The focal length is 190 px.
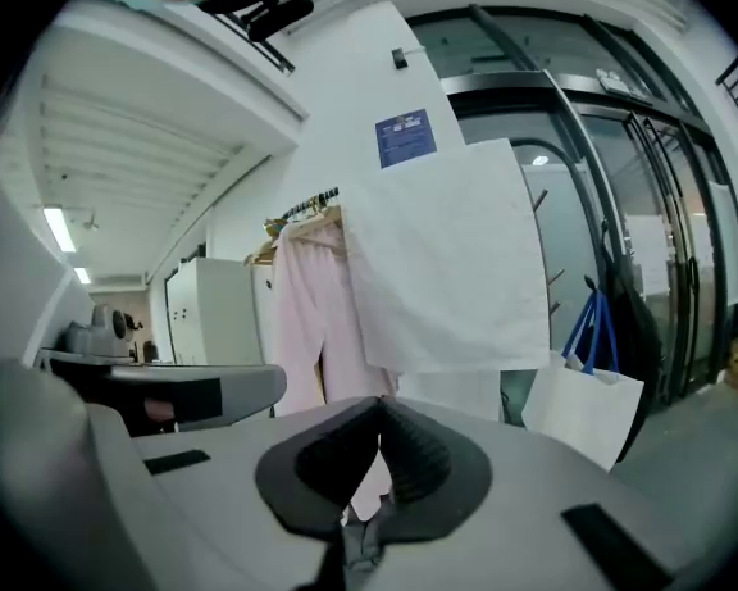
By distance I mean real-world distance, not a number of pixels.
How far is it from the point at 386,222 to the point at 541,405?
71.0 centimetres

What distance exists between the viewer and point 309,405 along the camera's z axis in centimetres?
36.7

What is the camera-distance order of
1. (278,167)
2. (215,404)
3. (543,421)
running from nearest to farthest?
(215,404)
(543,421)
(278,167)

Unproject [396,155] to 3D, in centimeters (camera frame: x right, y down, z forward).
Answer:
(13.8, -74.9, 90.8)

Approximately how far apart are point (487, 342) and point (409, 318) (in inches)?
8.23

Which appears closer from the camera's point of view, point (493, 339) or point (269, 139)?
point (493, 339)

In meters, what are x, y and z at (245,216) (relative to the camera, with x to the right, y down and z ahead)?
(-1.079, -0.692, 1.488)

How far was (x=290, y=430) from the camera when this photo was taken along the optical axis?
0.216 ft

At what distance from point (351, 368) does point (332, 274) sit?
260 mm

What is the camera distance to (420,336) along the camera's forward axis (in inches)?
19.69

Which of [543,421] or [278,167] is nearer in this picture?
[543,421]

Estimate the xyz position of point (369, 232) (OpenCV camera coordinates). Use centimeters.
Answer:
(0.1, -18.2, 54.8)

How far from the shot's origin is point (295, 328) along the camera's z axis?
0.385 m

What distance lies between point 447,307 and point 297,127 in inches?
68.45

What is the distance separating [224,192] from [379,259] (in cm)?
217.5

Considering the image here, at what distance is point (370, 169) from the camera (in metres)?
0.972

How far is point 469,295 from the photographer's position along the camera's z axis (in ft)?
1.429

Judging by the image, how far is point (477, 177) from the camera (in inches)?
16.13

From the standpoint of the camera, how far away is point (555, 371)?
1.202 feet

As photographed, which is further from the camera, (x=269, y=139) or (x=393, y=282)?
(x=269, y=139)

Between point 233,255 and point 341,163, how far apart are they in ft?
4.070

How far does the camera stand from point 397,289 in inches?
20.29

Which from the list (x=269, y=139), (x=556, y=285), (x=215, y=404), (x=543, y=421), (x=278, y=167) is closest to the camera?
(x=215, y=404)
